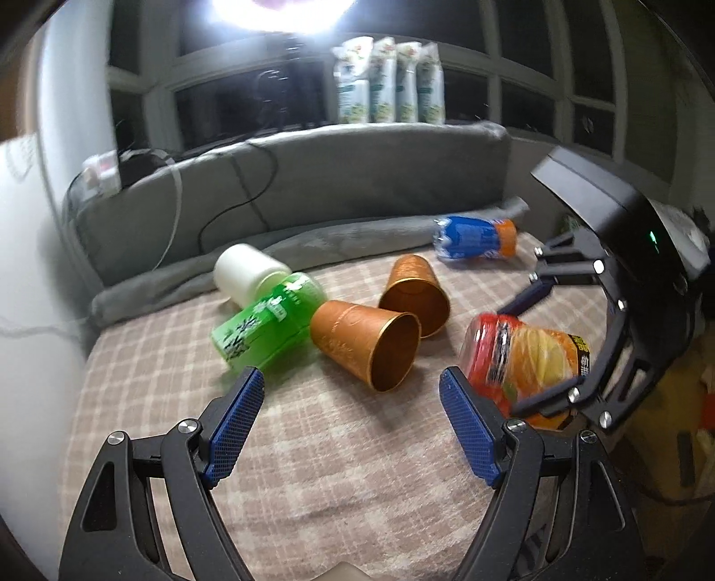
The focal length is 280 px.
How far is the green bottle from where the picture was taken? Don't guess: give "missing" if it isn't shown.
The green bottle sits about 23.8 cm away.
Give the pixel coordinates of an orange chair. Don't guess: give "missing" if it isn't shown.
missing
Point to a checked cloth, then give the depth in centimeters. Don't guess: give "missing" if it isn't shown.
[313, 447], 19.5 cm
